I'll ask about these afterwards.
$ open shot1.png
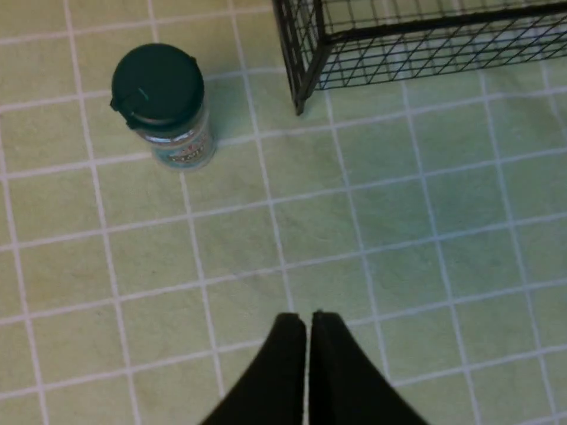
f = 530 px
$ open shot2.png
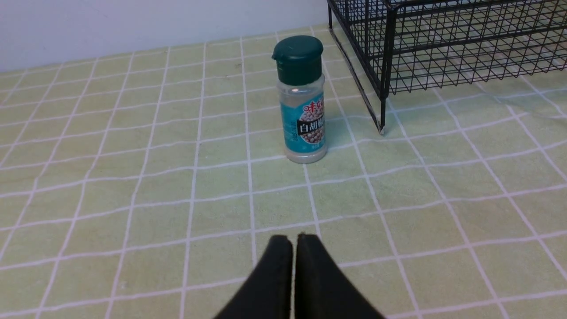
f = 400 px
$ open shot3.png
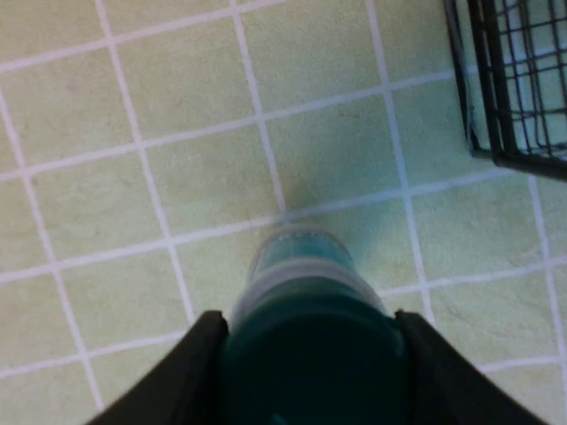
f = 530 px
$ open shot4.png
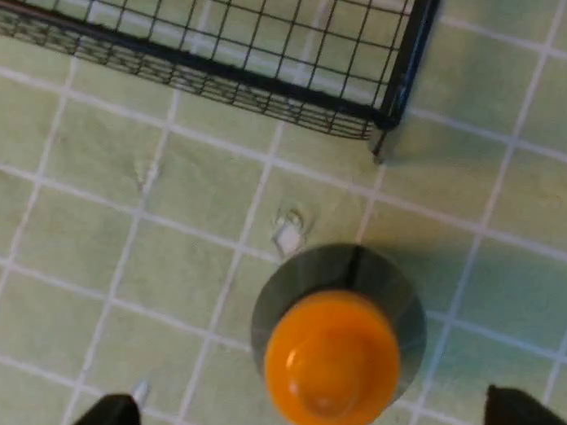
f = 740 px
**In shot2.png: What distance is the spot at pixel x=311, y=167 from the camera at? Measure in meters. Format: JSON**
{"estimate_m": 0.343}

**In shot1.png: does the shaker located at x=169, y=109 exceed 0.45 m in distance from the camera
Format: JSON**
{"estimate": false}

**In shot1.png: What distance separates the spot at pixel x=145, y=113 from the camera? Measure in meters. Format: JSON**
{"estimate_m": 0.213}

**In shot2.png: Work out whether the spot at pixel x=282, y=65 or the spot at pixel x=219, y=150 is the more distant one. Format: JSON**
{"estimate": "spot at pixel x=219, y=150"}

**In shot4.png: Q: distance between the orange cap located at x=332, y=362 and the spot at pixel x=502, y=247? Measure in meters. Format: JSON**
{"estimate_m": 0.155}

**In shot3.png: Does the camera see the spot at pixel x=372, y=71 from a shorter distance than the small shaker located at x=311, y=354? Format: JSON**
{"estimate": false}

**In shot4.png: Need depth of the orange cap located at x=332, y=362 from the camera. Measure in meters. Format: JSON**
{"estimate_m": 0.185}

